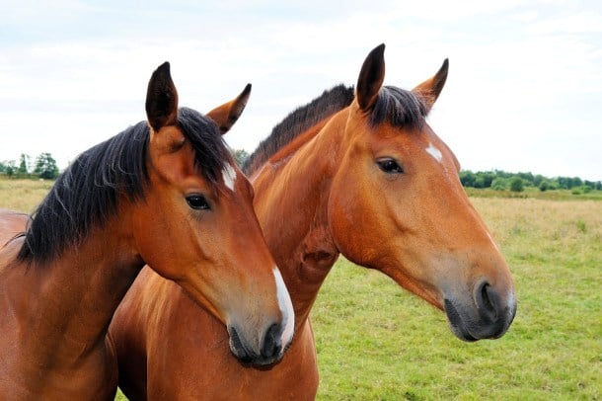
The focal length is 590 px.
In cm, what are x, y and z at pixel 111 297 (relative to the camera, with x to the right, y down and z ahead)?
(-85, 44, 264)

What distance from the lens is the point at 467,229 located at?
7.67 ft

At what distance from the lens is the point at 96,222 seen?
2.55m

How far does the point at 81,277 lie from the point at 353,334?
18.6 feet

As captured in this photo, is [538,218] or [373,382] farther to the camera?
[538,218]

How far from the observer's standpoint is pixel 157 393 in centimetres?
296

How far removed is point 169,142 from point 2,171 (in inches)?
1784

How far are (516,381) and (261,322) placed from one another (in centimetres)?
515

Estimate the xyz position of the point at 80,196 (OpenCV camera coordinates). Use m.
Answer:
(-0.97, -0.02, 2.58)

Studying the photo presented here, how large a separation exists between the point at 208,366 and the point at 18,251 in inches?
45.4

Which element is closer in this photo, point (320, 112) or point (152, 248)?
point (152, 248)

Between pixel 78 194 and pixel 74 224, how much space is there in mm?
136

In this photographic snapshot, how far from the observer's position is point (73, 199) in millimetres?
2602

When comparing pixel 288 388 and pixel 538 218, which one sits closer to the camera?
pixel 288 388

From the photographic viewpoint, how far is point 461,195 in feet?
8.04

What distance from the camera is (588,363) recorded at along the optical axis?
6980mm

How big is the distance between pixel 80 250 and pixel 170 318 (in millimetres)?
613

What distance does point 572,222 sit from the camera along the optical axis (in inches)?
716

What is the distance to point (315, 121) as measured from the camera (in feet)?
10.3

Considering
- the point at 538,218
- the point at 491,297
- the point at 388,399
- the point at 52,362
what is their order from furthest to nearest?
the point at 538,218 → the point at 388,399 → the point at 52,362 → the point at 491,297

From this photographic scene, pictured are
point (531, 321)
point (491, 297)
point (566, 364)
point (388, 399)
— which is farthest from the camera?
point (531, 321)

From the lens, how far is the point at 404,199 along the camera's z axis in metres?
2.45

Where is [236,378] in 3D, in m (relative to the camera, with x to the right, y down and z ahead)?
(-0.31, 0.84, 2.78)
